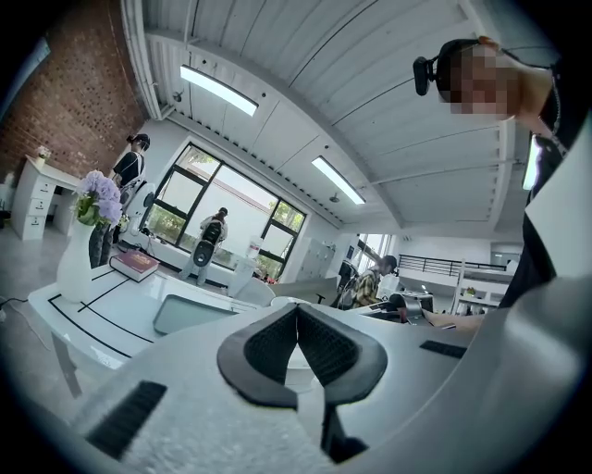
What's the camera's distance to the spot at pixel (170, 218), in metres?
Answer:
2.42 metres.
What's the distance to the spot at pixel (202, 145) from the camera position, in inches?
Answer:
100 inches.
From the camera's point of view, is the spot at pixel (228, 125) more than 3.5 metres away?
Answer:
No.
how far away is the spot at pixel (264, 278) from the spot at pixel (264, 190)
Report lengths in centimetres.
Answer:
229 centimetres.
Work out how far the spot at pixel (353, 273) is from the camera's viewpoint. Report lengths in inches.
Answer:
172 inches.
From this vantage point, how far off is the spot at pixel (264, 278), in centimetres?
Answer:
344 centimetres.
